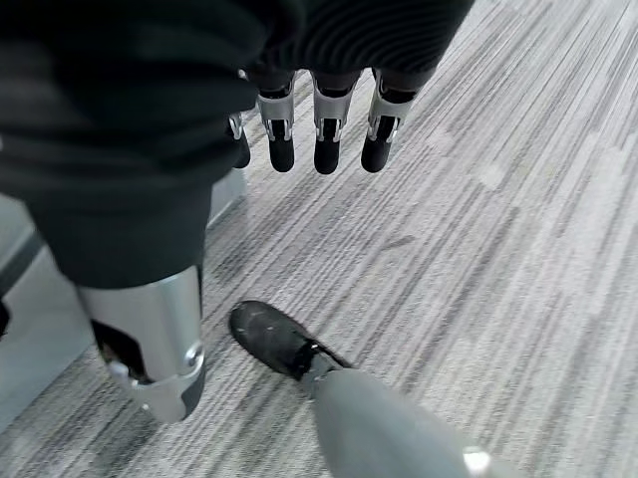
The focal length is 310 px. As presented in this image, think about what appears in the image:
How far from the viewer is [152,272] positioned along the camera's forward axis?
0.064 meters

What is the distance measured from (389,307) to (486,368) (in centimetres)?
16.0

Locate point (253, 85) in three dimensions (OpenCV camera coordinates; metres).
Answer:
(-0.010, -0.035, 0.066)

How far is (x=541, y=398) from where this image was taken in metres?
0.439

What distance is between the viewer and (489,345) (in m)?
0.454

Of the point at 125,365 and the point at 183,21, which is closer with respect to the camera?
the point at 183,21

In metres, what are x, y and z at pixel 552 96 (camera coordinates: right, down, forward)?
(0.508, -0.321, 0.635)

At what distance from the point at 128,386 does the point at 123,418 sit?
35.9 centimetres

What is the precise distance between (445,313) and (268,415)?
28.5 cm

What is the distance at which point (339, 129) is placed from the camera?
17.1cm

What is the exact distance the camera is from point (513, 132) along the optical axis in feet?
1.929

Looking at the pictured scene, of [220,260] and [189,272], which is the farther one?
[220,260]

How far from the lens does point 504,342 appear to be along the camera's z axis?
45.8 cm

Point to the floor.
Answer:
[498,199]

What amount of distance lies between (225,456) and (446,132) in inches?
24.01

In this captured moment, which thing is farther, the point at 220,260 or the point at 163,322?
the point at 220,260

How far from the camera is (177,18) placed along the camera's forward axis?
0.146ft

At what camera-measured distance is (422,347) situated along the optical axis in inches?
17.32
